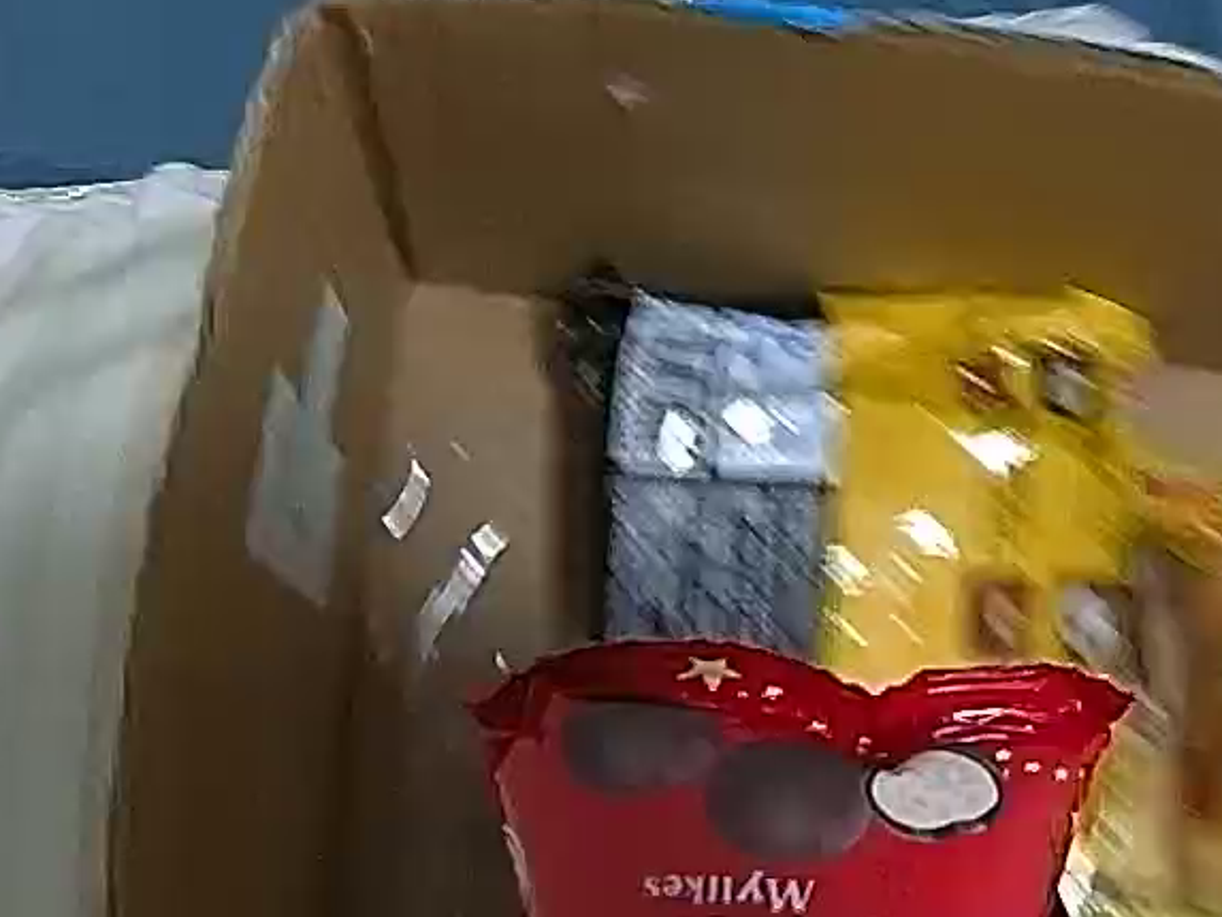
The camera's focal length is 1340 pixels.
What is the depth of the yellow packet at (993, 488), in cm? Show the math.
Real span ≈ 5.7 cm
Endpoints: (833, 485), (1138, 491)
Span in pixels = sqrt((1138 - 833)^2 + (491 - 485)^2) = 305 px
Depth = focal length * real span / span in pixels = 1340 * 5.7 / 305 = 25.0 cm
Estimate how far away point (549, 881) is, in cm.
9.1
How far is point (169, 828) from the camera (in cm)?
15.9
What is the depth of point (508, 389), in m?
0.253
